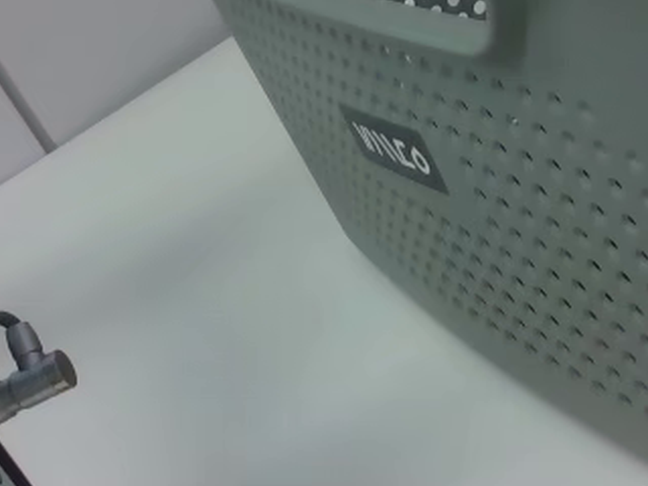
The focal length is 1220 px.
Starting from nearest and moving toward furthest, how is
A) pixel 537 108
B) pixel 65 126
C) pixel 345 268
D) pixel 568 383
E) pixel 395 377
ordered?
pixel 537 108 < pixel 568 383 < pixel 395 377 < pixel 345 268 < pixel 65 126

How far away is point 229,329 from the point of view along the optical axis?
1.716 feet

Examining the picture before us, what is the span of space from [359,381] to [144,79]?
401 mm

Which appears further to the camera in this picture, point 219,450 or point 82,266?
point 82,266

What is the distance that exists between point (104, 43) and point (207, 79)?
75 millimetres

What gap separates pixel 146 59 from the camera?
796mm

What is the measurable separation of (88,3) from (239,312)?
31.9 cm

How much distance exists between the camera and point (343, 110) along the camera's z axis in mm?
377

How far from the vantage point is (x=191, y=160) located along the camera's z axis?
674 millimetres

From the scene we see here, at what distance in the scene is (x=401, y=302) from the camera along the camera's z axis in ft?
1.575

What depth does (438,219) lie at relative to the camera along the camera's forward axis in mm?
366

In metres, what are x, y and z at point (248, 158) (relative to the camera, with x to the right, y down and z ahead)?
(-0.040, -0.044, 0.645)

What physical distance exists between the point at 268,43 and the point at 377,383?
13.0 cm

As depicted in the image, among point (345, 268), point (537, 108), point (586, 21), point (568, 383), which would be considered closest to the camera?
point (586, 21)

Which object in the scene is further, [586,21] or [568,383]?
[568,383]

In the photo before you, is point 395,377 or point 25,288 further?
point 25,288

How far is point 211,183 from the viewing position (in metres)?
0.643

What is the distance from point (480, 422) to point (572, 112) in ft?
0.582

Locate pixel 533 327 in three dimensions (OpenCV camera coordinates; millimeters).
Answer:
(60, 24, 350)

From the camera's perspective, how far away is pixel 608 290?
0.293 m

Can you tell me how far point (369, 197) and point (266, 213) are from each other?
175mm

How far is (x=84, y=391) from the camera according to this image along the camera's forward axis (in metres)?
0.535

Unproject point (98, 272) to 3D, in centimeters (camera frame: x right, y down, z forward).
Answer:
(-11.4, 1.5, 61.9)
